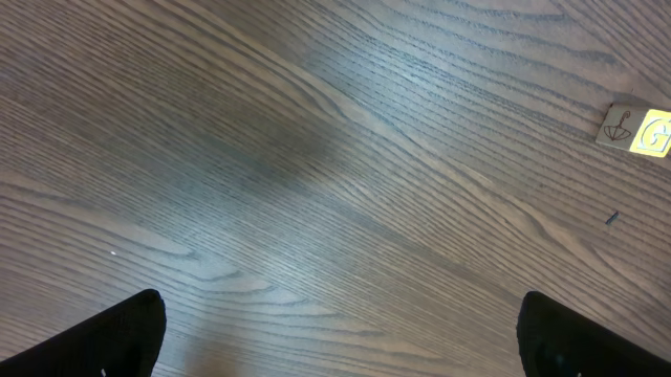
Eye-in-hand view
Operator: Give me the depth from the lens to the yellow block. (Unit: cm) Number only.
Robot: 23.4
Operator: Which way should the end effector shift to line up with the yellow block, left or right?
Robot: right
